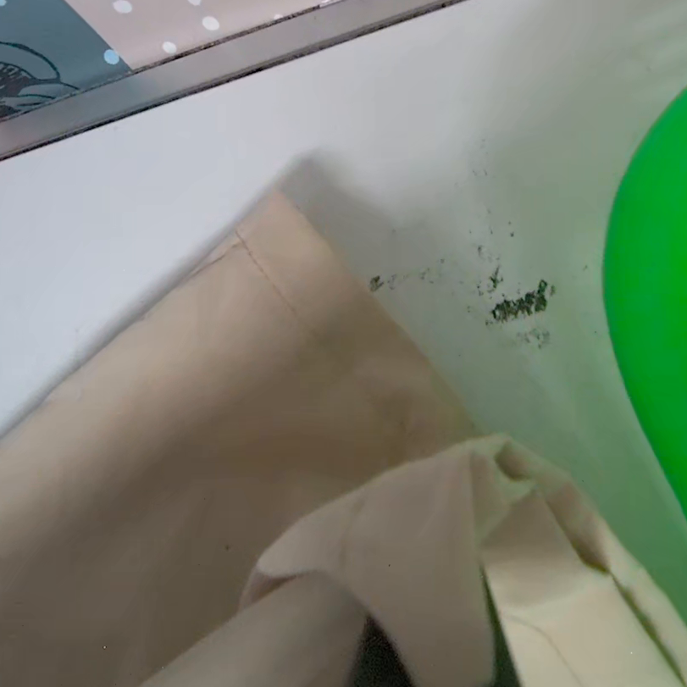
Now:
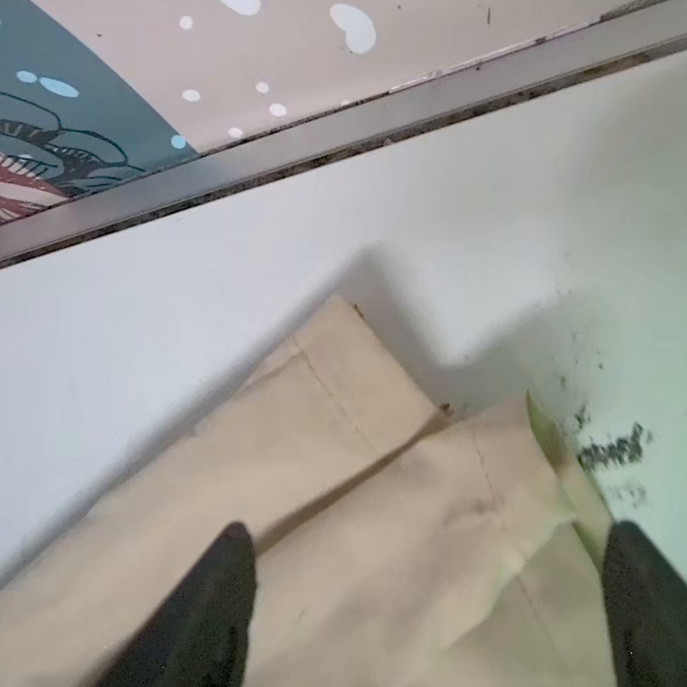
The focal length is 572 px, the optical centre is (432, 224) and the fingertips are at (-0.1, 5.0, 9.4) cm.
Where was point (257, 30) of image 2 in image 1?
out of view
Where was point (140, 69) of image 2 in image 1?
out of view
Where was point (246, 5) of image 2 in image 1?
out of view
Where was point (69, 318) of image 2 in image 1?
[6, 229]
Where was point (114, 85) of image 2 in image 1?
out of view
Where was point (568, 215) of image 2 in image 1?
[487, 107]
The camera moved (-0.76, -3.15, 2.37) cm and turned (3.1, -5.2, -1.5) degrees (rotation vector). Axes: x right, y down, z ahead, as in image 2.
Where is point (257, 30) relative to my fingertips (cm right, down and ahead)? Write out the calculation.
Match in image 1: out of view, so can't triangulate
Estimated depth ~ 26.4 cm
Right of the camera ~ -8.1 cm
Down from the camera ~ -8.4 cm
Offset = (right, down, depth) - fingertips = (-8.1, -8.4, 26.4) - (-0.1, 5.0, 9.4) = (-8.0, -13.4, 17.0) cm
If I closed now, would that point be between the fingertips? no
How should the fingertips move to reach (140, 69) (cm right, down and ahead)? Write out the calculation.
Match in image 1: out of view, so can't triangulate
Estimated depth ~ 27.1 cm
Right of the camera ~ -13.9 cm
Down from the camera ~ -6.9 cm
Offset = (right, down, depth) - fingertips = (-13.9, -6.9, 27.1) - (-0.1, 5.0, 9.4) = (-13.8, -11.9, 17.7) cm
If I closed now, would that point be between the fingertips? no
